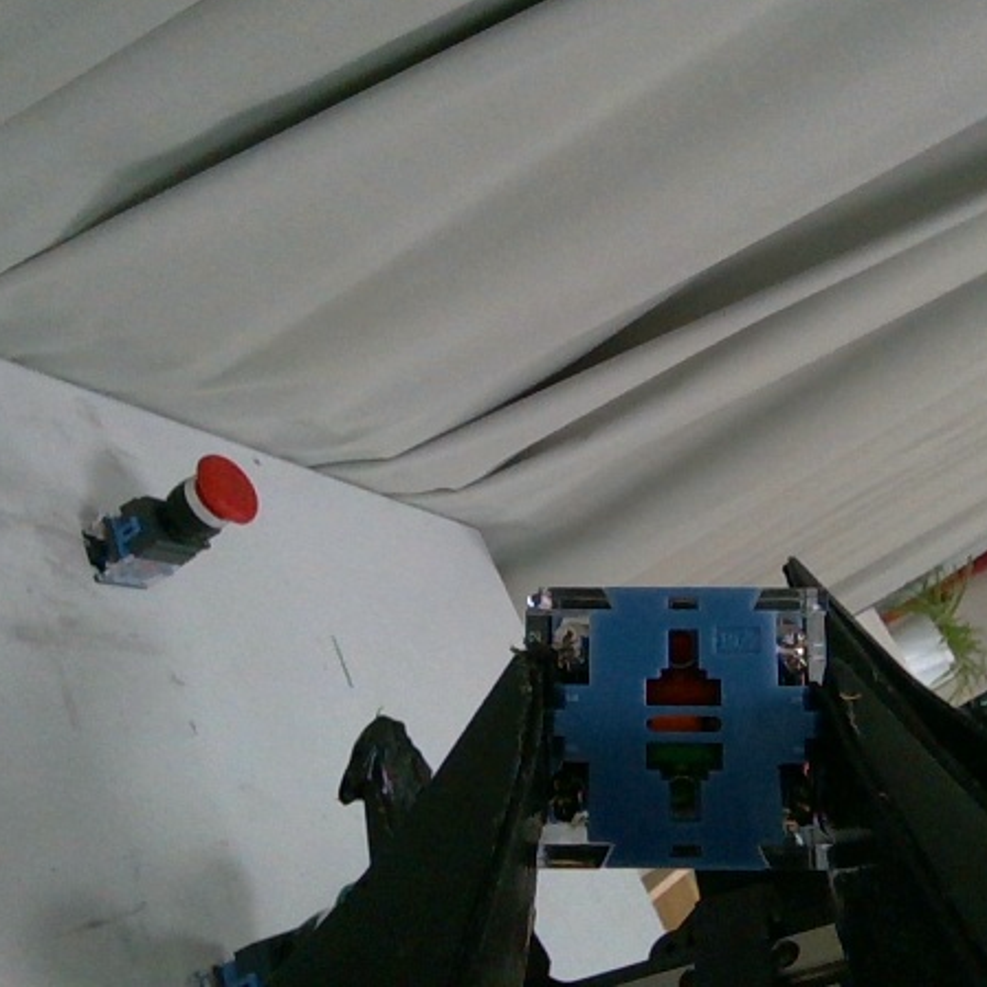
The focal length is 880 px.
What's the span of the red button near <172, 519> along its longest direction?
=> 0.084 m
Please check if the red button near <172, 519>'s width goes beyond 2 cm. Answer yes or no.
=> yes
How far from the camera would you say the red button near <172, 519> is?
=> 0.414 m
